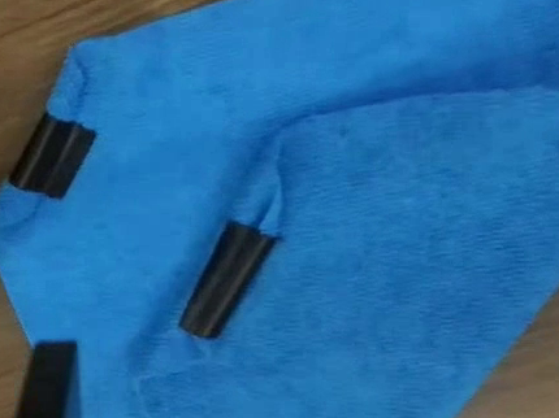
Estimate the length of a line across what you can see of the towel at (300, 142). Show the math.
Physical size ≈ 17.3 cm
Edges: (163, 19), (516, 336)
Apparent size = √((516 - 163)² + (336 - 19)²) = 474 px
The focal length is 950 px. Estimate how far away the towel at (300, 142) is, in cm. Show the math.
Distance from the camera = focal length × physical size / apparent size = 950 × 17.3 / 474 = 34.7 cm
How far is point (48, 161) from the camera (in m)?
0.35
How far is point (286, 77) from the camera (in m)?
0.33
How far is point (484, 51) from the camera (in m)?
0.32
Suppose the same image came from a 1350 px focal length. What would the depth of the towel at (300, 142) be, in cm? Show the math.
Distance from the camera = focal length × physical size / apparent size = 1350 × 17.3 / 474 = 49.3 cm
